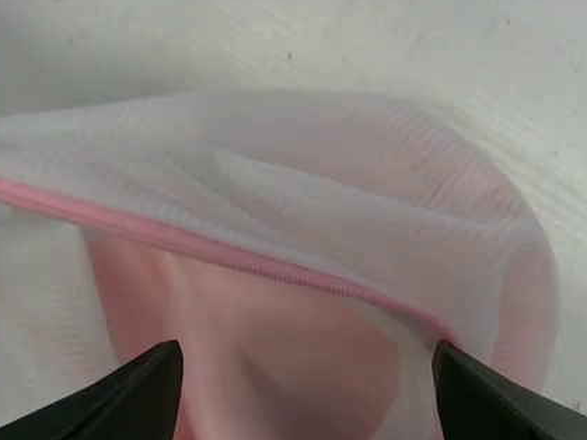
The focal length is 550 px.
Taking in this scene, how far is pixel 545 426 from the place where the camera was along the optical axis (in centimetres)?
8.2

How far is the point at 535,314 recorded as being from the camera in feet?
0.681

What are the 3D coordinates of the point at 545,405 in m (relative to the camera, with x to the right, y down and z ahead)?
(0.043, 0.032, 0.091)

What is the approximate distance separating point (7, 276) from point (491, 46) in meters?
0.183

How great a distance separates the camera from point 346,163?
21.7 cm

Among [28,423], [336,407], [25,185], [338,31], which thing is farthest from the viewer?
[338,31]

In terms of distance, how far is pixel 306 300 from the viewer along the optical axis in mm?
194

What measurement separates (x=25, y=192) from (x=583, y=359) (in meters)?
0.200

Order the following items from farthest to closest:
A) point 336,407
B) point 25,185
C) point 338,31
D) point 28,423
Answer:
1. point 338,31
2. point 336,407
3. point 25,185
4. point 28,423

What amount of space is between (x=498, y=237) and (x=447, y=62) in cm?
6.8

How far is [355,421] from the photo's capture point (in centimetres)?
19.4

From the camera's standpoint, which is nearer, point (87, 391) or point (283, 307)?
point (87, 391)

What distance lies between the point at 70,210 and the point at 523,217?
158 mm

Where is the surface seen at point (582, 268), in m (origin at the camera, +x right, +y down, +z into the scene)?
(0.110, 0.018, 0.205)

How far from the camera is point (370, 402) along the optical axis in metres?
0.193

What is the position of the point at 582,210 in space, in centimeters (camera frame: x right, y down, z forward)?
(10.8, -0.3, 20.4)

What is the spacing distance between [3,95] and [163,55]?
0.250ft

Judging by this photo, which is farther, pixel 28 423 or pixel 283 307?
pixel 283 307

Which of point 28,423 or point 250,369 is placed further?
point 250,369

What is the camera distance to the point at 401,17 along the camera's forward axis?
214mm

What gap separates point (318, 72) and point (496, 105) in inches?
2.71

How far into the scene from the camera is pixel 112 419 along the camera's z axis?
93 millimetres

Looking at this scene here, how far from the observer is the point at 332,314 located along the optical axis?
0.631 ft
